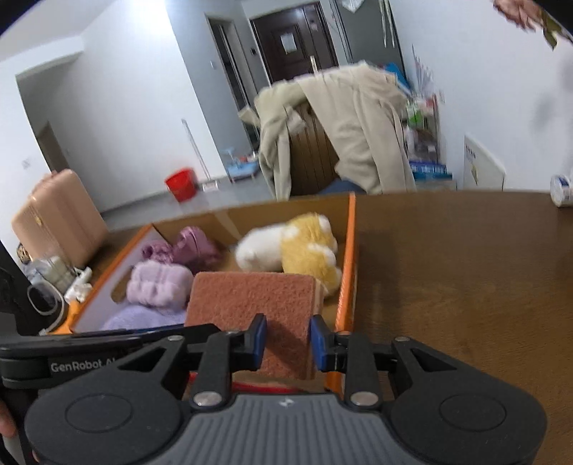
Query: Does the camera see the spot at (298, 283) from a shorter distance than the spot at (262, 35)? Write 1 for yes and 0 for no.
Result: 1
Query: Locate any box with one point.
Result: (353, 250)
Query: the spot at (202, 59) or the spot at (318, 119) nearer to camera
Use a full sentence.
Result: In the depth comparison of the spot at (202, 59) and the spot at (318, 119), the closer one is the spot at (318, 119).
